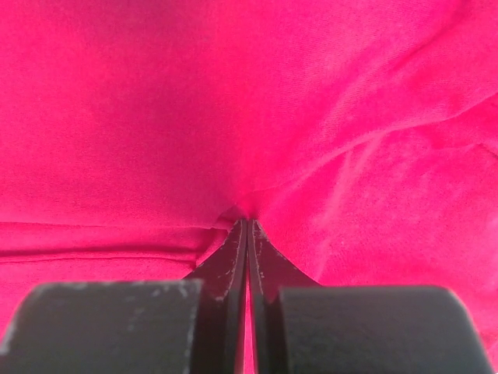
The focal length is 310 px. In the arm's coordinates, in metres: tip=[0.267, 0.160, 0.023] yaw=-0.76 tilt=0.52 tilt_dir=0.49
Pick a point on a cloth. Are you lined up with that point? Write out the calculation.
Cloth: pixel (336, 122)
Going straight down, the gripper lands at: (247, 223)
Error right in the picture: about 0.040 m
Error up in the picture: about 0.048 m
Picture right, in the arm's axes = (cos(yaw), sin(yaw)) = (cos(-0.76), sin(-0.76)) = (0.725, -0.689)
Picture up, in the arm's axes = (-sin(yaw), cos(yaw)) = (0.689, 0.725)
Move = error right * picture right + error up * picture up = 0.040 * (0.725, -0.689) + 0.048 * (0.689, 0.725) = (0.062, 0.007) m
Goal = tip + move = (0.267, 0.160) + (0.062, 0.007) = (0.329, 0.167) m
Length of the move = sqrt(0.062^2 + 0.007^2) = 0.062 m
Lined up (within 0.02 m)? 0.062 >= 0.02, so no
